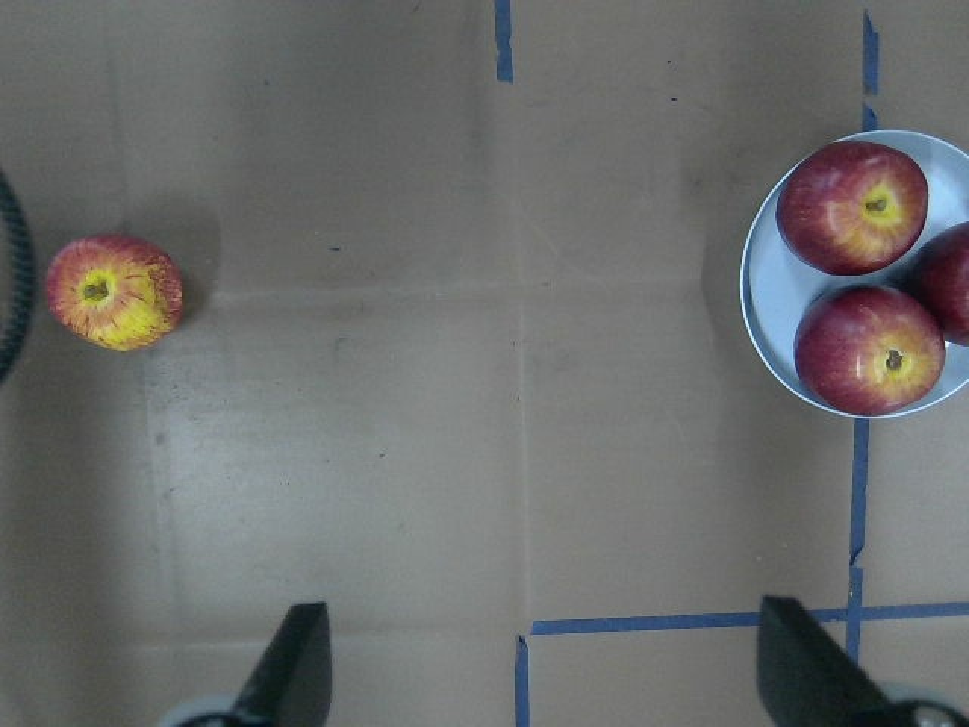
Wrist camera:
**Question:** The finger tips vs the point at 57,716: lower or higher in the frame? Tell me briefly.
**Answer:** In the frame, the finger tips appear higher than the point at 57,716.

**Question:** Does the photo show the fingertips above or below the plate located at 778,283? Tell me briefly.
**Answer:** The fingertips appear below the plate located at 778,283 in the photo.

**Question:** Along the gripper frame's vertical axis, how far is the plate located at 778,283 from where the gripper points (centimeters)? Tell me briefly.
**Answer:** You'd move 8.2 cm up.

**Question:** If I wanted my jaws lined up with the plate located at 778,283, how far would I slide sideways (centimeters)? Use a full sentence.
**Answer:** Centering the tool tip on the plate located at 778,283 calls for a sideways translation of 17.8 cm to the right.

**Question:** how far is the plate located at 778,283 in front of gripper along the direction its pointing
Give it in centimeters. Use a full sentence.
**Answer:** Measured along the approach axis, the fingertips are short of the plate located at 778,283 by 30.8 cm.

